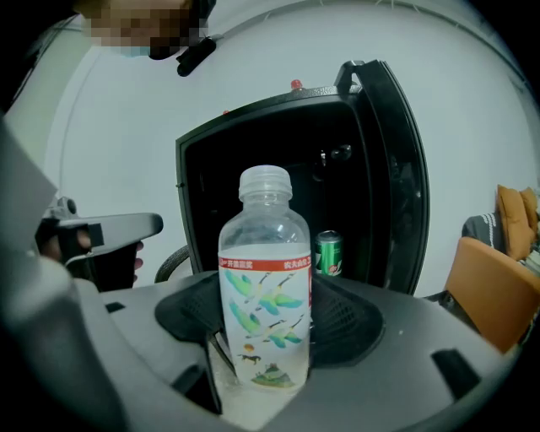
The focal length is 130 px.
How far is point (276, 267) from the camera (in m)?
0.061
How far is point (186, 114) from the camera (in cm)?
78.4
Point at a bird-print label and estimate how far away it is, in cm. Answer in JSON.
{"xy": [264, 286], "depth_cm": 5.9}
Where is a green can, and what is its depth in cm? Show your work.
Location: (329, 254)
Endpoints: (315, 253), (342, 253)
Size in the image = 342 - 315 = 27 px
Physical size: about 5.6 cm
Depth = focal length * physical size / size in the image = 130 * 5.6 / 27 = 27.0 cm
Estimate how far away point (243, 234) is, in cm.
7.2
